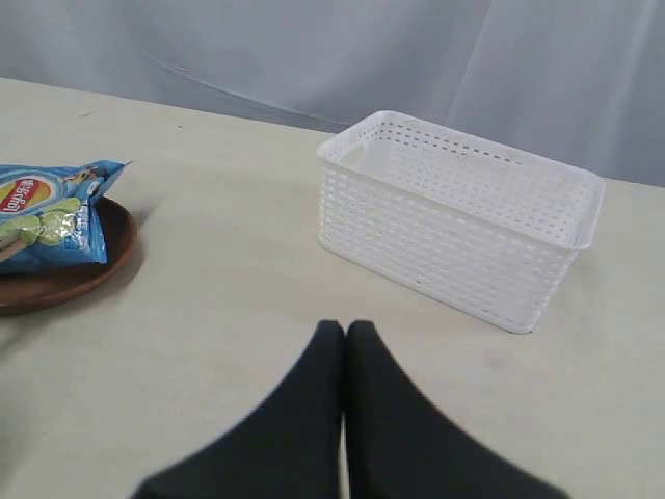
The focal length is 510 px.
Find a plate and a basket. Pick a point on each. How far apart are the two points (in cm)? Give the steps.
Plate: at (24, 291), depth ≈ 37.1 cm
Basket: at (476, 222), depth ≈ 36.0 cm
Offset in the image plane ≈ 32.5 cm
Depth offset = 37.1 - 36.0 = 1.1 cm
Distance = sqrt(offset in the image plane^2 + depth offset^2) = sqrt(32.5^2 + 1.1^2) = 32.5 cm
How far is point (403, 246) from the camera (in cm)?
40.7
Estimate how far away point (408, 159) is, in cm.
56.0
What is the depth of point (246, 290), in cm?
40.5
